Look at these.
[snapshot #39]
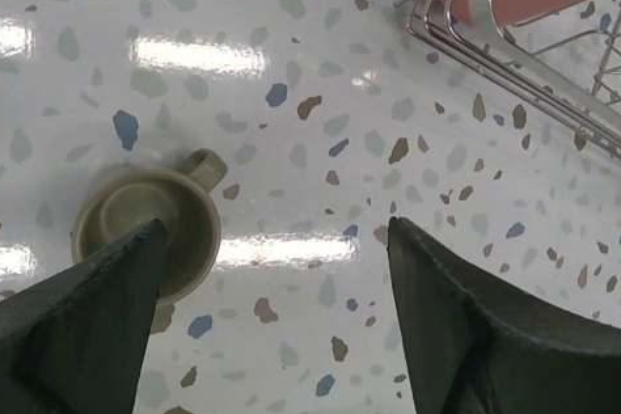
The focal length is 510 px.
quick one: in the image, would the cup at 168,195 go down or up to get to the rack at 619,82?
up

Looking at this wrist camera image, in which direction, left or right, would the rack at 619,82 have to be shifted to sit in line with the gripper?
left

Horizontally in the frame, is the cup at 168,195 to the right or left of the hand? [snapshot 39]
left

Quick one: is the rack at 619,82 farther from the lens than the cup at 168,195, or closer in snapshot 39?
farther

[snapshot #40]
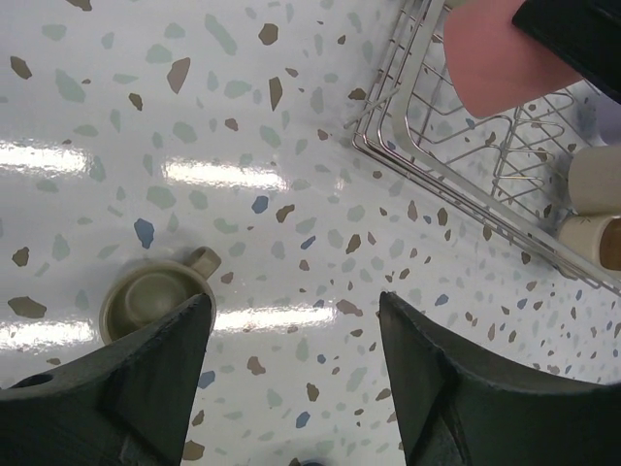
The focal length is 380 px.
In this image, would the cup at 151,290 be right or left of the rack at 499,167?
left

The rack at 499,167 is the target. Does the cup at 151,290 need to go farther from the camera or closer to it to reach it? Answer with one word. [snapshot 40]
farther

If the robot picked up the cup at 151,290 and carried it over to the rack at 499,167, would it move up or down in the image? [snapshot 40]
up

